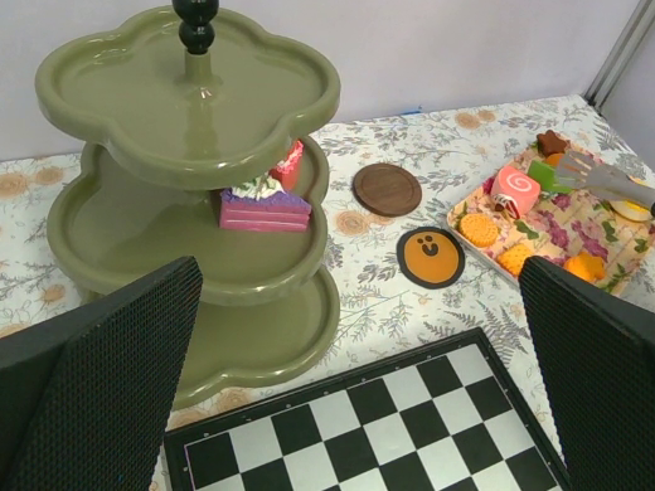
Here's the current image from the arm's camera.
If someone slid the scalloped stand at (188, 112) over to the pink cake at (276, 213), would it travel up or down in the frame?
Down
Which side of the image would the brown disc move toward on its way to the pink cake, the left or the right?
Left
Does the brown disc appear to the left or to the right of the scalloped stand at (188, 112) in the frame?
Right
Hey, can you tell me if the brown disc is narrower than 20 centimeters?
Yes
Compared with the pink cake, is the brown disc closer to the camera or farther from it?
Farther
